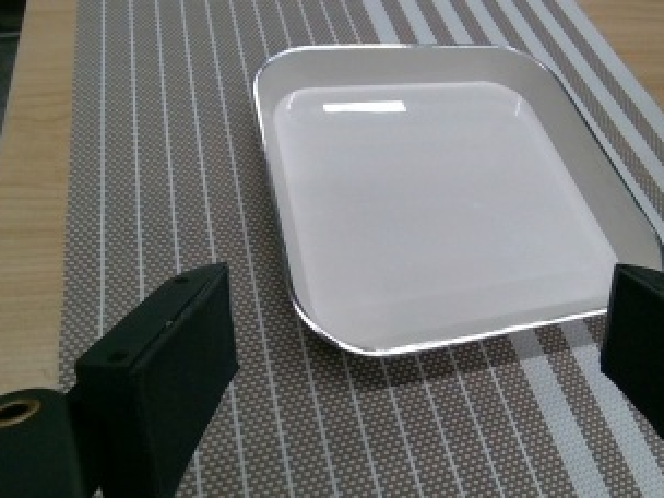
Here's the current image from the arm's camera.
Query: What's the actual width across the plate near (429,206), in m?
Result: Approximately 0.150 m
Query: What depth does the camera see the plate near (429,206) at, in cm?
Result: Approximately 20.6 cm
